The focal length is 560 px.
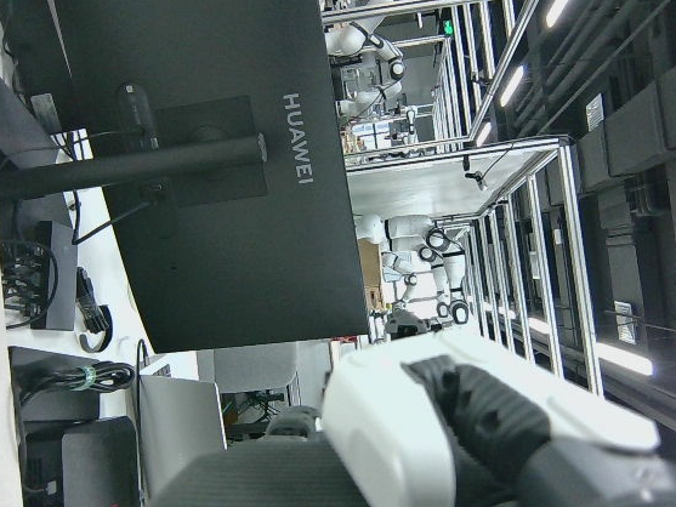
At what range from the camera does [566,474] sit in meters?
0.077

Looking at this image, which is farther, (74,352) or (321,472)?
(74,352)

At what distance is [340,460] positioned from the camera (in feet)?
0.332

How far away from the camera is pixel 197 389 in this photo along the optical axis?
0.835m

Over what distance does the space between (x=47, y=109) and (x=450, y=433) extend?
819 mm

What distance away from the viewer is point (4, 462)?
1.686 ft

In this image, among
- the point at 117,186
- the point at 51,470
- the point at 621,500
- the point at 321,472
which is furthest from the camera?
the point at 117,186

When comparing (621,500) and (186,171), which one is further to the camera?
(186,171)

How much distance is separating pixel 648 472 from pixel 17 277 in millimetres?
709

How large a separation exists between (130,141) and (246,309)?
255 millimetres

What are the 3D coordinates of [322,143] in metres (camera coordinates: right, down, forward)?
(-0.019, -0.130, 0.675)

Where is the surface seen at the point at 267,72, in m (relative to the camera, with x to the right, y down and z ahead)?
(-0.081, -0.210, 0.663)

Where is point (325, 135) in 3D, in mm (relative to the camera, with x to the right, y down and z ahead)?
(-14, -140, 673)

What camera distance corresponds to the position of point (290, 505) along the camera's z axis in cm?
9.1

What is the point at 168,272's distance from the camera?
2.510 ft

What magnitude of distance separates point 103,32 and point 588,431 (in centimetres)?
74.4

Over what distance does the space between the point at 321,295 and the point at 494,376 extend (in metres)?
0.629

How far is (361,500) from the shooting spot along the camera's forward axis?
9.1 centimetres

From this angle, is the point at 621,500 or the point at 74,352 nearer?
the point at 621,500

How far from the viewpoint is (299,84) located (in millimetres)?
660

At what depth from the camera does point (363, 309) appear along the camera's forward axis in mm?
723

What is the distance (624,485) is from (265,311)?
693 millimetres

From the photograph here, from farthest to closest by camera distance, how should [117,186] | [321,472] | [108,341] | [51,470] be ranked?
[108,341], [117,186], [51,470], [321,472]
